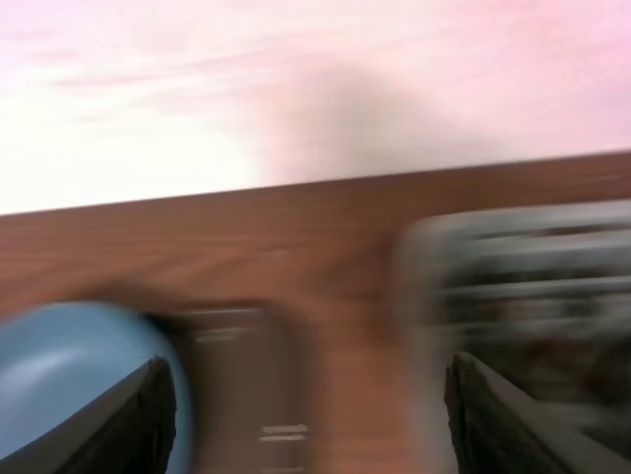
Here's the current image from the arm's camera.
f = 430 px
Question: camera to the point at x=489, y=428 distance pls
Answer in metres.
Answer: 0.076

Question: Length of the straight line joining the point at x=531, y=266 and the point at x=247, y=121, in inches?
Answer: 9.2

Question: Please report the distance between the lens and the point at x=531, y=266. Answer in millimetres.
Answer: 302

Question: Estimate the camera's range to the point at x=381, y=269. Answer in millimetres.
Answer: 351

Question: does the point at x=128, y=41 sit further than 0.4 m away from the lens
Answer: no

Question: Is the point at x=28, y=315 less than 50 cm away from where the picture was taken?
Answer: yes

